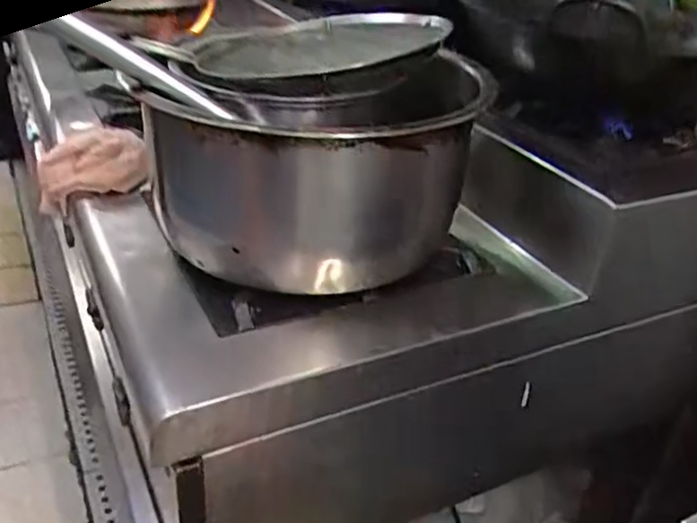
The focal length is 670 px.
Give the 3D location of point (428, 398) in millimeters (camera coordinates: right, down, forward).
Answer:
(75, 128, 624)

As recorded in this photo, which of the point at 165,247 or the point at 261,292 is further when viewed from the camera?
the point at 165,247

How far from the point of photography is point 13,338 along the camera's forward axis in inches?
65.90

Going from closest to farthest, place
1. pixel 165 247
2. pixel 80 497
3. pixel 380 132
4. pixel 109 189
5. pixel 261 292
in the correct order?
pixel 380 132 → pixel 261 292 → pixel 165 247 → pixel 109 189 → pixel 80 497

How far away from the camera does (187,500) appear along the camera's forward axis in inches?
21.71

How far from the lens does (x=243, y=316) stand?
0.589 m

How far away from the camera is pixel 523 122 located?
0.780m

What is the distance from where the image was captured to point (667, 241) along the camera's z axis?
2.579ft

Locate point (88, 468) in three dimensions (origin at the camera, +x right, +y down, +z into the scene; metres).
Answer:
(-0.549, 0.437, 1.407)

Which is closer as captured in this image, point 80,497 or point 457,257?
point 457,257

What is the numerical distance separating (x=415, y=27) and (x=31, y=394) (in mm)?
1251

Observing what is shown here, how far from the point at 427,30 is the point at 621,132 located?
26.3 cm

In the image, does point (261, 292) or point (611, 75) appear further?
point (611, 75)

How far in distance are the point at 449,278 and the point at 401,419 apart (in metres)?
0.151

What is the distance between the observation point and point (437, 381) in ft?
2.030

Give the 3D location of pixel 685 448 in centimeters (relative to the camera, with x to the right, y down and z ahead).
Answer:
(51.8, 28.8, 102.6)

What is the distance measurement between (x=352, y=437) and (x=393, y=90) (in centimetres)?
31.6

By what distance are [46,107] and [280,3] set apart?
0.557 m

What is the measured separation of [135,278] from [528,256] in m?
0.415

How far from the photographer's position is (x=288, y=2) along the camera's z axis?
1.365 m

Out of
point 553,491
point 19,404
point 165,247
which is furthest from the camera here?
point 19,404

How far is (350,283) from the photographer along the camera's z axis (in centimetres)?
60.0

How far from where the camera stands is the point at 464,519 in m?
0.984
